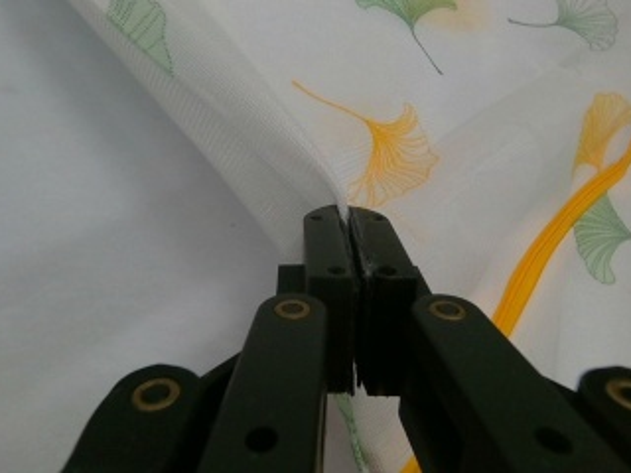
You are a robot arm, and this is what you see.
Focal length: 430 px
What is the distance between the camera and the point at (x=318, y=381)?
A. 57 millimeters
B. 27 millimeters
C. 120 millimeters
A. 57 millimeters
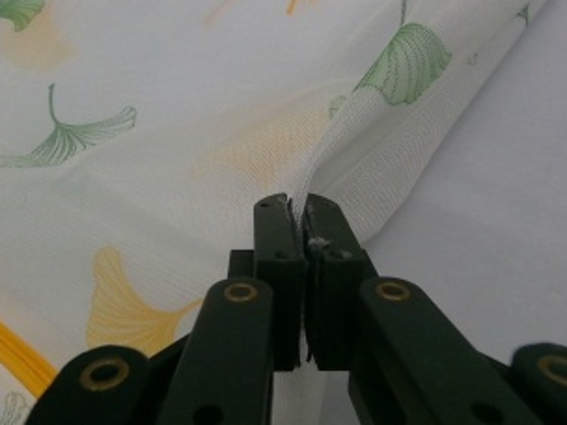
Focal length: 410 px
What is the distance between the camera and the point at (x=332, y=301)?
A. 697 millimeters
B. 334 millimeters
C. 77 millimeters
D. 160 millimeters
C. 77 millimeters
